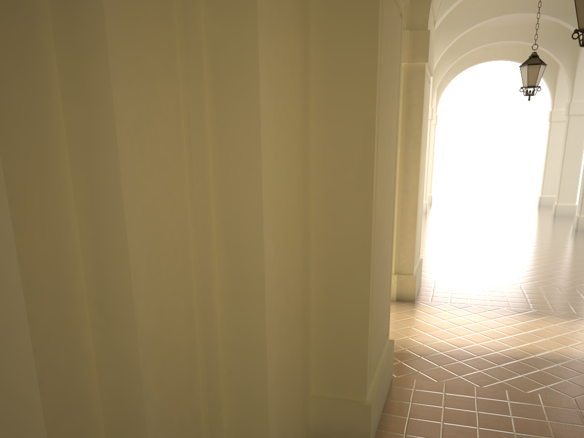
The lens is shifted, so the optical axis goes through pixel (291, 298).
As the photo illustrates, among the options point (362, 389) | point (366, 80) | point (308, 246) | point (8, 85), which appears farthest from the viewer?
point (362, 389)

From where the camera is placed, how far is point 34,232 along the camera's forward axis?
2.01 metres

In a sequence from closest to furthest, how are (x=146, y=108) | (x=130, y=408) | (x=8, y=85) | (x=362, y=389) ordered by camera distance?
(x=8, y=85) < (x=146, y=108) < (x=130, y=408) < (x=362, y=389)

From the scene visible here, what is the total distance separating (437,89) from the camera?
22272 mm

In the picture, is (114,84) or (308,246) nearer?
(114,84)

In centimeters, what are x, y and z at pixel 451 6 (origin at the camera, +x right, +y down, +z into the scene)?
(367, -671, 1147)

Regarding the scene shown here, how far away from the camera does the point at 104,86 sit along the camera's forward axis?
2.01 m

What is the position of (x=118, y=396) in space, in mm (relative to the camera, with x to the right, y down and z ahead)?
(-842, 474, 2430)

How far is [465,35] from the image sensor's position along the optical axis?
18.1 m

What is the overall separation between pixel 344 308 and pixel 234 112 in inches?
68.2

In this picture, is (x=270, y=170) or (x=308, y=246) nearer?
(x=270, y=170)

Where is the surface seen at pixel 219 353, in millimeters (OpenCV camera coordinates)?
(-443, 336, 3069)

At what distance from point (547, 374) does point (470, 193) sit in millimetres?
26339

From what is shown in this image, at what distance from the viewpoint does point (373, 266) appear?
3.82 m

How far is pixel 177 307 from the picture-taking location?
262 cm

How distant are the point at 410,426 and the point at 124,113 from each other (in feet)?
11.4

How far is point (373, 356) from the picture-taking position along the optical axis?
4164mm

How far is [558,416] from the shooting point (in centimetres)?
454

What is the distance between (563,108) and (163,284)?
2346 cm

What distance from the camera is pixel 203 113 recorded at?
2656mm

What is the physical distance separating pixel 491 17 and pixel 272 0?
14.7m

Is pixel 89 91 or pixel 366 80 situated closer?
pixel 89 91

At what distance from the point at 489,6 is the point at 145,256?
1597 centimetres
